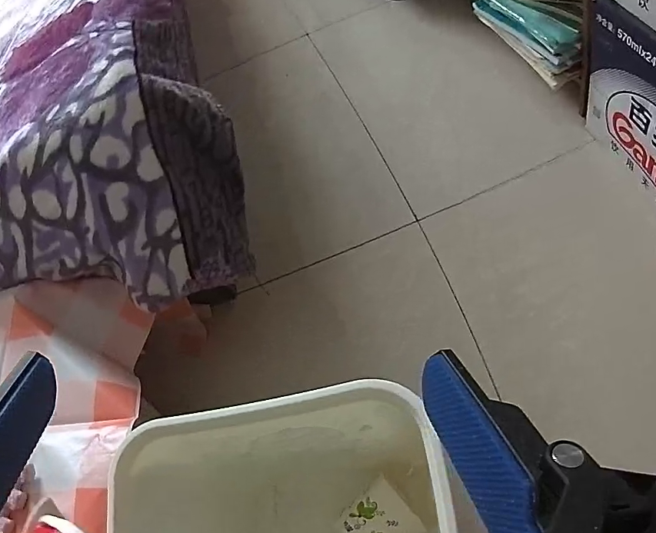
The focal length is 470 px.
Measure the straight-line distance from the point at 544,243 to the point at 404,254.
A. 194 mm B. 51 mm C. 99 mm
A
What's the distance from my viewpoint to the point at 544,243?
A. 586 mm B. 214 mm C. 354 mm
A
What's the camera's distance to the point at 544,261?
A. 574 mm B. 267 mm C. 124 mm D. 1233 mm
A
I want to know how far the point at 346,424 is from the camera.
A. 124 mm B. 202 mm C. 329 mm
C
